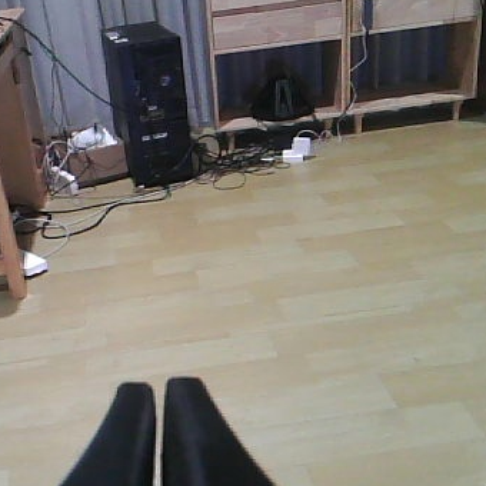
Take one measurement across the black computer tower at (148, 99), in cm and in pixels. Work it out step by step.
Real span ≈ 68.1 cm
Edges: (138, 23), (161, 184)
Span in pixels = √((161 - 138)² + (184 - 23)²) = 163 px
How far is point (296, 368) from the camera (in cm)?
168.3
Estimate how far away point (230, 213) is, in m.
2.59
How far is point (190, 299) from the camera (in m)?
2.05
